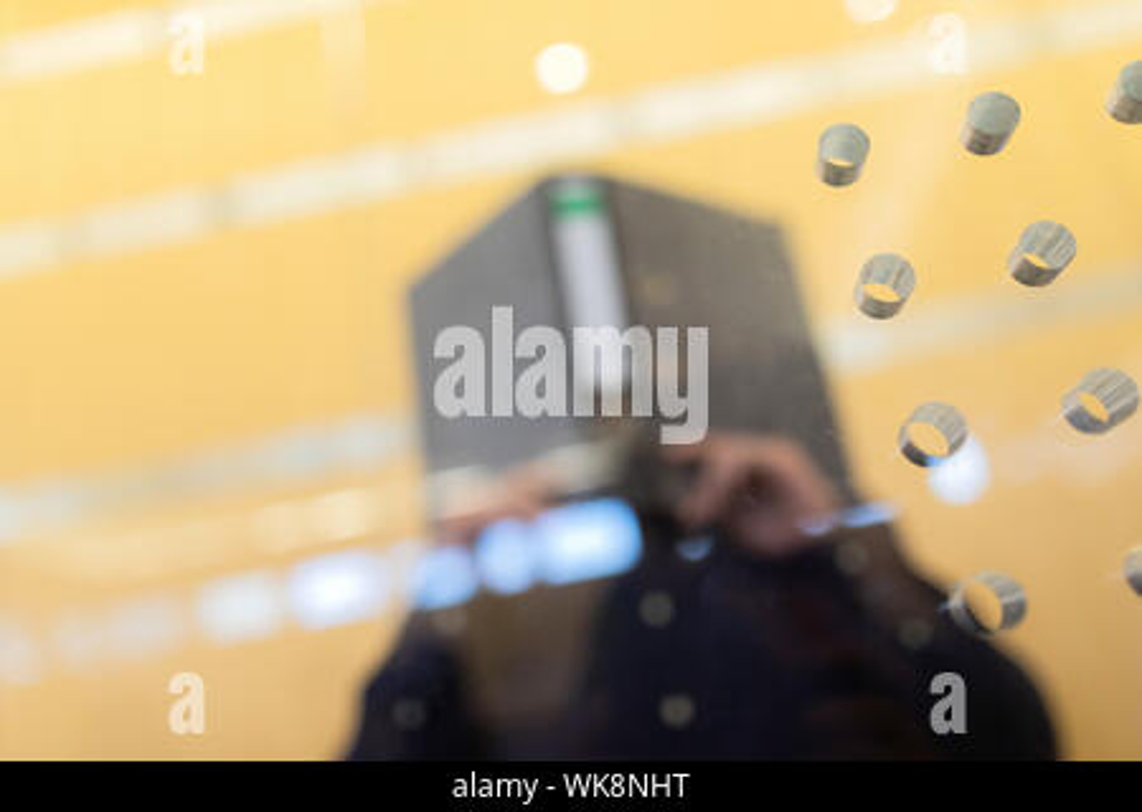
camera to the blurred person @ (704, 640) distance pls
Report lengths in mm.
~925 millimeters.
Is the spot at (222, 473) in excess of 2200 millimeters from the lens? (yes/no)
No.
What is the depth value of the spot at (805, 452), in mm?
~903 millimeters.
